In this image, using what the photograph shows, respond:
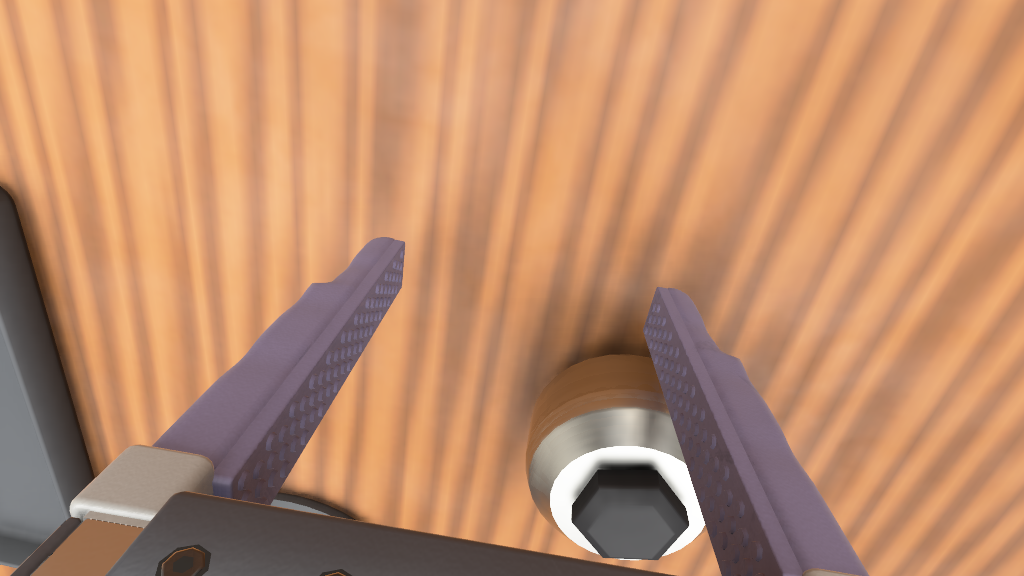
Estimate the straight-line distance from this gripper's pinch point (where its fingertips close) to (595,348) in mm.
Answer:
48

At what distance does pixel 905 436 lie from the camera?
19.8 centimetres

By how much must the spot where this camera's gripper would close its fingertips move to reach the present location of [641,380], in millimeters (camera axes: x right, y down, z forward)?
(38, 31, 2)

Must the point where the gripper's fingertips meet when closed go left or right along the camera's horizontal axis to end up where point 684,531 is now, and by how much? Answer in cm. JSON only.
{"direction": "right", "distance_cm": 5.1}

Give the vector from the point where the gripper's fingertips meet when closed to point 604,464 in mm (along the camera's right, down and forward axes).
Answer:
(24, 55, -8)

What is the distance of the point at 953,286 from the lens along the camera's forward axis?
172 millimetres

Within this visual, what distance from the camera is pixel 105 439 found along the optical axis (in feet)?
0.848

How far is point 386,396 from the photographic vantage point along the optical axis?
22.3cm

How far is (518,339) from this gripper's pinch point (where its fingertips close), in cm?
4.0

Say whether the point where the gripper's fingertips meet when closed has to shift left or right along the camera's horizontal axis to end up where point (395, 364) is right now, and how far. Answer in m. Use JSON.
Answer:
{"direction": "left", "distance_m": 0.054}

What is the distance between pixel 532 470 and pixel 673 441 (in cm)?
4.8

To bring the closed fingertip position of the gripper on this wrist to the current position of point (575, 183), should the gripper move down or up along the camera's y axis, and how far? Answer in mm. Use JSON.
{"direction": "up", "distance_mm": 35}

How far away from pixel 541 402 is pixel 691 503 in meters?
0.058

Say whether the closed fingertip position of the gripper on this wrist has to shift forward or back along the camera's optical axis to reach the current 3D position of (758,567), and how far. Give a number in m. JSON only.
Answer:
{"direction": "back", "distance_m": 0.086}

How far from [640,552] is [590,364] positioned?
2.39 inches

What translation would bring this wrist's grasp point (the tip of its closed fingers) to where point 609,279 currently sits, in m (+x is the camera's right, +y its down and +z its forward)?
(0.030, -0.003, 0.018)

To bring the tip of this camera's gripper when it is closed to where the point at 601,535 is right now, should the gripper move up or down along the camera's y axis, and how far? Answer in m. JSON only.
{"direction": "down", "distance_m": 0.077}

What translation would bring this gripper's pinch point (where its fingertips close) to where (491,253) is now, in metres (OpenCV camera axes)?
(-0.012, -0.012, 0.020)

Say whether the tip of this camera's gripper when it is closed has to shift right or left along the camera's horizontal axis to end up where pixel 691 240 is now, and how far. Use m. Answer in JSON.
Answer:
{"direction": "right", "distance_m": 0.057}

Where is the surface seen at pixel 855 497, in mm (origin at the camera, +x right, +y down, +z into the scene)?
(142, 87, 214)
